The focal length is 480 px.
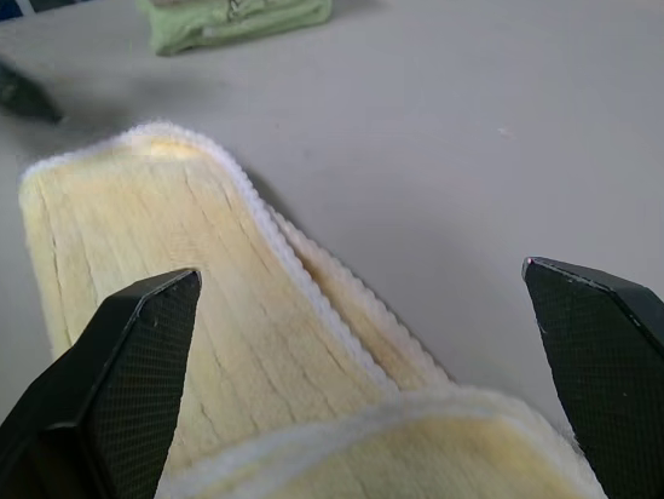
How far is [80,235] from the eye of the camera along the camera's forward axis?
0.792ft

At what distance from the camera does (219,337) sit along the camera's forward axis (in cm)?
18.8

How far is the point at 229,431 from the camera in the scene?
163 mm

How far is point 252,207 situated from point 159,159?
3.02 inches

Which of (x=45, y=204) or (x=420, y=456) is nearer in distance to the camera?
(x=420, y=456)

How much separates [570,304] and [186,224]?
19.2cm

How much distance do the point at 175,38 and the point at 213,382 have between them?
1.153 ft

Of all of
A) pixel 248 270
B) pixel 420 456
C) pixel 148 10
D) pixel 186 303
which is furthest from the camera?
pixel 148 10

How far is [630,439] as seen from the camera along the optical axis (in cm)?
7.0

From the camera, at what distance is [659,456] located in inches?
2.54

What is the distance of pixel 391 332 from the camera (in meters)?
0.188

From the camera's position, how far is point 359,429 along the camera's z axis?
0.158 meters

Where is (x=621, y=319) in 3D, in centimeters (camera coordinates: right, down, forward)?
(4.3, 1.0, 7.3)

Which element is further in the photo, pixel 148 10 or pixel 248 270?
pixel 148 10

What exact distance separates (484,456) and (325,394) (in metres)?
0.055

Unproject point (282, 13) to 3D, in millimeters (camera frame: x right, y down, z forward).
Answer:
(-46, -217, 439)

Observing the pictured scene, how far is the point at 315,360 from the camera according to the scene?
6.99 inches

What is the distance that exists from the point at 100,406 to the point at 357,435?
113 mm

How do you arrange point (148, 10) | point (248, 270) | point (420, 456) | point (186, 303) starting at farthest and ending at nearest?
point (148, 10) → point (248, 270) → point (420, 456) → point (186, 303)

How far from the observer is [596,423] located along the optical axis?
7.7 centimetres

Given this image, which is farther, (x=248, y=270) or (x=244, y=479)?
(x=248, y=270)

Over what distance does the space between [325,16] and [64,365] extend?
0.474 metres

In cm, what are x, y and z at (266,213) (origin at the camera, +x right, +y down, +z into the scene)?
(-3.3, -1.8, 24.0)
